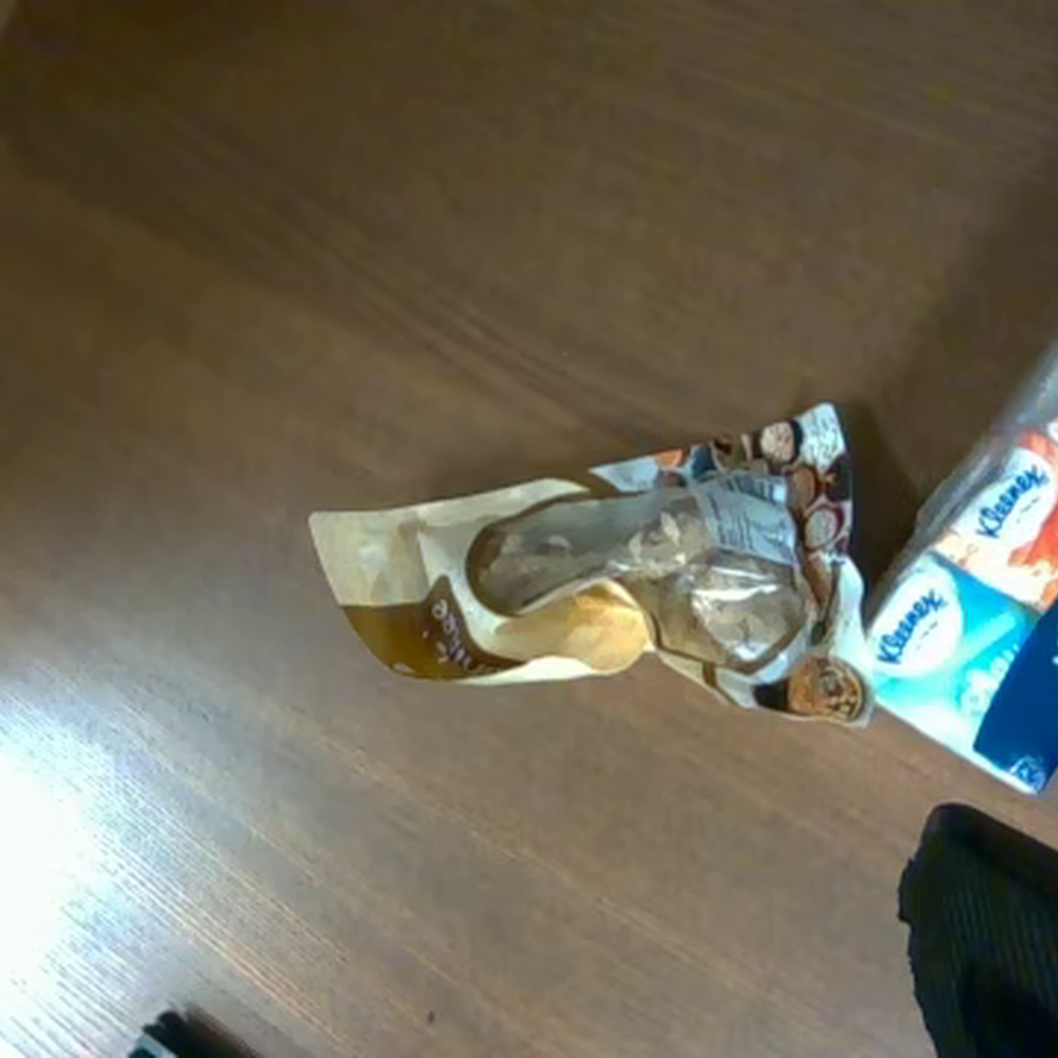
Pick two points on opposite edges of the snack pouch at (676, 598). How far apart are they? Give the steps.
Actual size ~ 17.9 cm
Opposite edges: (384, 660), (850, 562)
Size in pixels = sqrt((850 - 384)**2 + (660 - 562)**2) = 476 px
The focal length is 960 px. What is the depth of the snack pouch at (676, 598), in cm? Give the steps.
Depth = focal length * actual size / size in pixels = 960 * 17.9 / 476 = 36.1 cm
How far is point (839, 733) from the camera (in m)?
0.381
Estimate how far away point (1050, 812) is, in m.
0.358
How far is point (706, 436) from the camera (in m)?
0.410
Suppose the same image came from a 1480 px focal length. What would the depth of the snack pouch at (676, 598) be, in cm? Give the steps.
Depth = focal length * actual size / size in pixels = 1480 * 17.9 / 476 = 55.7 cm
